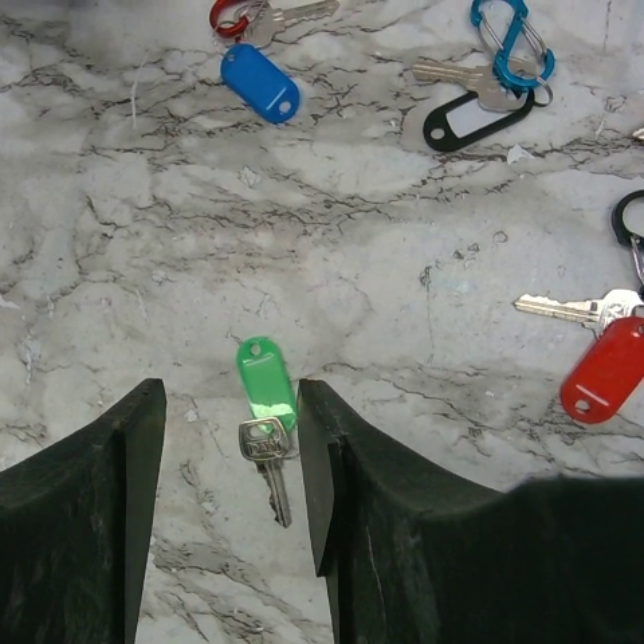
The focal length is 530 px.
- Answer up or down. In the frame, which way is the blue key seen at x=247, y=70 from the green plastic tag?
= up
- Which way do you shift the gripper sideways to narrow the gap between it and the red key seen at x=617, y=362?
= right
- Is the blue key seen at x=247, y=70 located up or down from the red key seen at x=617, y=362, as seen in the picture?
= up
- Which horizontal direction in the frame leads the green plastic tag to the red key seen at x=617, y=362?
= right
- Moving the blue key seen at x=247, y=70 toward the red key seen at x=617, y=362: is that a move to the left or to the right in this view?
= right
